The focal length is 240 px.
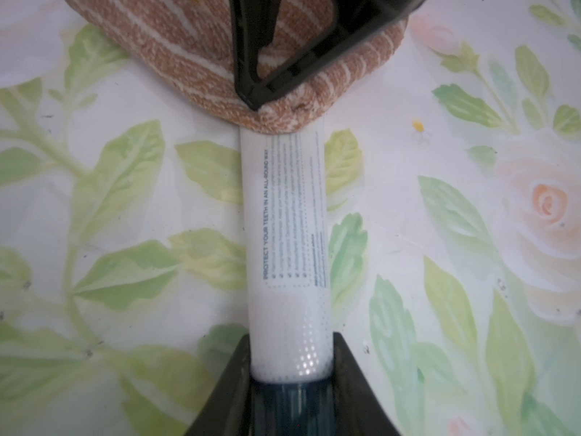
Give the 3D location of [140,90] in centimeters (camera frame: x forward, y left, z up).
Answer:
(12.1, 7.4, 5.9)

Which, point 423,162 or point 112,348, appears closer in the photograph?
point 112,348

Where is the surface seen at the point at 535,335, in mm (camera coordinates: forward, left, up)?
(121, -124, -56)

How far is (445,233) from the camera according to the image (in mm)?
130

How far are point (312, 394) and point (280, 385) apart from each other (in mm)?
10

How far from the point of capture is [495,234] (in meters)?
0.135

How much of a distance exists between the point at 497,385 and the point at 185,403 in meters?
0.134

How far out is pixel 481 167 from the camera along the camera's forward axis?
147mm

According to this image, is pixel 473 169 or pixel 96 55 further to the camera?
pixel 473 169

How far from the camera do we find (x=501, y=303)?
0.405 ft

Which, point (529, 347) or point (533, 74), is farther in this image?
point (533, 74)

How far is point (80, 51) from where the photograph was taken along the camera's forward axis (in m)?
0.122

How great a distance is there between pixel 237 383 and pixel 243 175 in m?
0.076

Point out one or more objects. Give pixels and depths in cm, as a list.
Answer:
- toothpaste tube [289,226]: 9.9 cm

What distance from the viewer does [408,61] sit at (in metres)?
0.163

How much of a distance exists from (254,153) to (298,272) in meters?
0.057

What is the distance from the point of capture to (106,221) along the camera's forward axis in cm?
10.2

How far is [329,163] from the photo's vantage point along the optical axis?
129 mm
